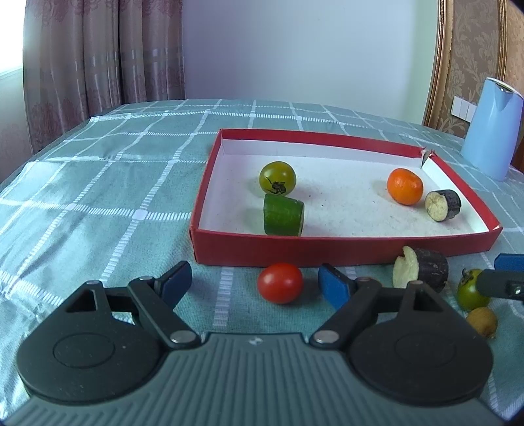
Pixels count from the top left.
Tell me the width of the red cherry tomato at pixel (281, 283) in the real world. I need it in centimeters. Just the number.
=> 2.8
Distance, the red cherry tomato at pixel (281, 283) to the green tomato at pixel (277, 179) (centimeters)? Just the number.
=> 10.8
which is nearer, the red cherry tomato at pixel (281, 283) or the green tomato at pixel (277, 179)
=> red cherry tomato
